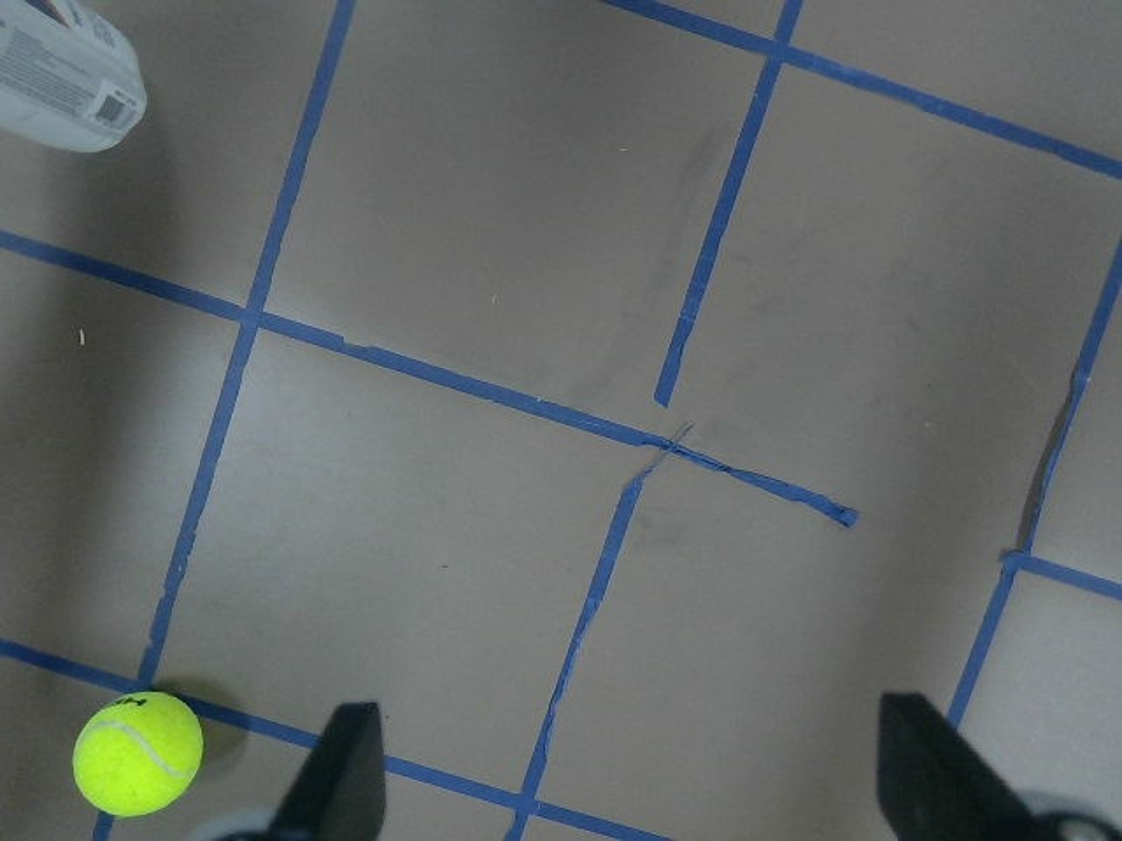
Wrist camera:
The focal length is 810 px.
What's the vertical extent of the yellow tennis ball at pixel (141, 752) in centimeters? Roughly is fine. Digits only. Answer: 6
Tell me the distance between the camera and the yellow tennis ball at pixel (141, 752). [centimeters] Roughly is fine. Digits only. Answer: 43
